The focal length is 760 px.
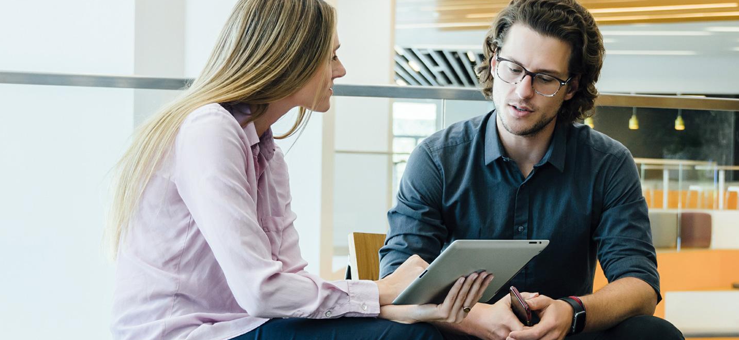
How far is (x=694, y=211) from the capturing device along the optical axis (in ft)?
13.4

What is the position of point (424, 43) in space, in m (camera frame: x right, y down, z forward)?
(0.97, -2.22, 13.37)

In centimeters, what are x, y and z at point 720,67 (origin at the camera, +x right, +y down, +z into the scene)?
(654, -191, 1406)

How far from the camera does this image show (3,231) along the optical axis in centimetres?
289

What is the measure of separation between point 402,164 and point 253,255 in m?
2.20

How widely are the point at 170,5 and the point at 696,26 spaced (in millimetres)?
9238

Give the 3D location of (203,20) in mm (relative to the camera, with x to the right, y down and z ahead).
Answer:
(-878, -790, 4103)

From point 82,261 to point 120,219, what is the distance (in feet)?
5.88

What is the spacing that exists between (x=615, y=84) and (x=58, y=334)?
1299 cm

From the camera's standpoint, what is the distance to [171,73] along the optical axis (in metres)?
3.99

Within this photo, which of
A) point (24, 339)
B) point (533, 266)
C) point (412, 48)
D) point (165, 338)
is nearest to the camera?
point (165, 338)

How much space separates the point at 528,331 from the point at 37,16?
300cm

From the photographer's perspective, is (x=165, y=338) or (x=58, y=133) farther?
(x=58, y=133)

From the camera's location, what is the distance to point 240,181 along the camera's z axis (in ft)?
4.13

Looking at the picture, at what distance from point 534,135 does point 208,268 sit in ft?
2.77

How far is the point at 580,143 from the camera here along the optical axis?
5.90 feet

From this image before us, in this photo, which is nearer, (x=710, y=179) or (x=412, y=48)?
(x=710, y=179)

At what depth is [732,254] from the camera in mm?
3943

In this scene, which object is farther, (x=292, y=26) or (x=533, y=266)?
(x=533, y=266)

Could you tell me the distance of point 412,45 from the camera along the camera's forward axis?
13530mm

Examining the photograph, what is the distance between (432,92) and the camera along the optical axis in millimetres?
2722

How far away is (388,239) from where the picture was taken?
1.77 meters

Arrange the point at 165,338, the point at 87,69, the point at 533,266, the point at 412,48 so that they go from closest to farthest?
1. the point at 165,338
2. the point at 533,266
3. the point at 87,69
4. the point at 412,48
